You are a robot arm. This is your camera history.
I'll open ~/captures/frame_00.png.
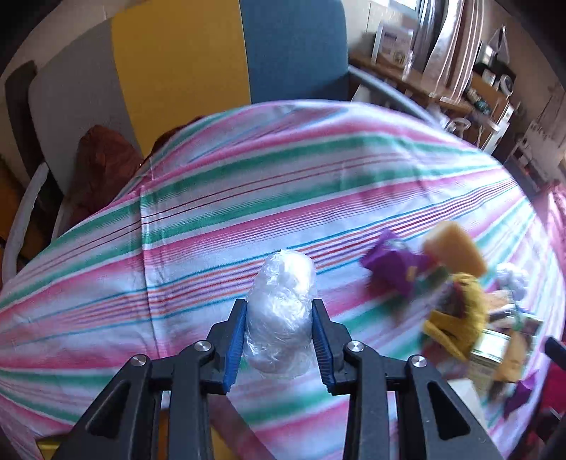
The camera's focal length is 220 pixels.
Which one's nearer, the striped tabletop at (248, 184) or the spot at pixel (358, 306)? spot at pixel (358, 306)
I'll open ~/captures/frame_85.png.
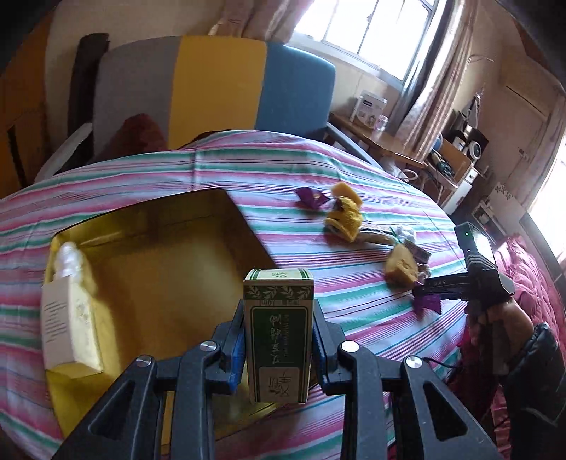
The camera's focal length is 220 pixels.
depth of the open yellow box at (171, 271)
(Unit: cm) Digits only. 25.4
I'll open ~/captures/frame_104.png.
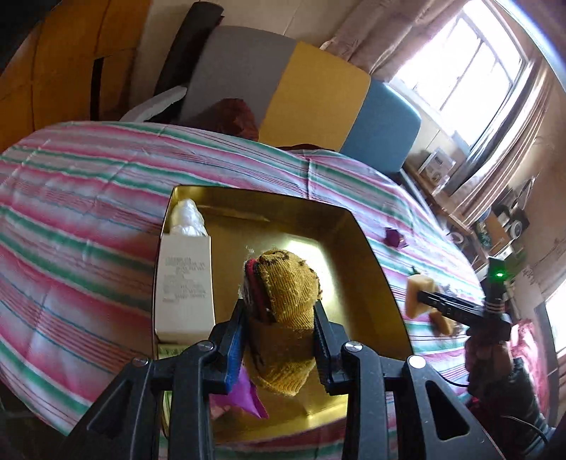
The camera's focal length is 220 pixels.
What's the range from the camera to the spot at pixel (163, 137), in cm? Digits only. 37.4
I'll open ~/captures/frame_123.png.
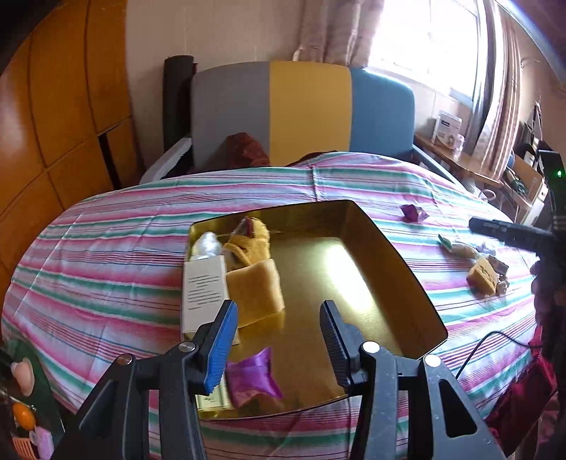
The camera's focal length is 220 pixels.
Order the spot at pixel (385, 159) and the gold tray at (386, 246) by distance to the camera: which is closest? gold tray at (386, 246)
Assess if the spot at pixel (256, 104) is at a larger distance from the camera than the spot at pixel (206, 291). yes
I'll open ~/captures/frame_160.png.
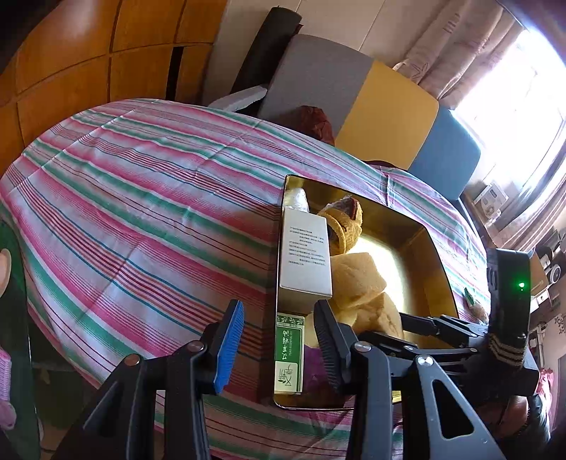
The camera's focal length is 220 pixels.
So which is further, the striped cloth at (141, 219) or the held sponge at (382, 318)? striped cloth
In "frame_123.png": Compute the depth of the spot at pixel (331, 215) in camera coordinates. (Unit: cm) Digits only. 36.9
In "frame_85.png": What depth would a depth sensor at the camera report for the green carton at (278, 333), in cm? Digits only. 9.0
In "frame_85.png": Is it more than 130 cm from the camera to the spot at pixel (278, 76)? no
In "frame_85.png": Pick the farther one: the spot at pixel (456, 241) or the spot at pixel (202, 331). spot at pixel (456, 241)
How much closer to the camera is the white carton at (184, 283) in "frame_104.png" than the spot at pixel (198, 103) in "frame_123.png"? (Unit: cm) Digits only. 64.1
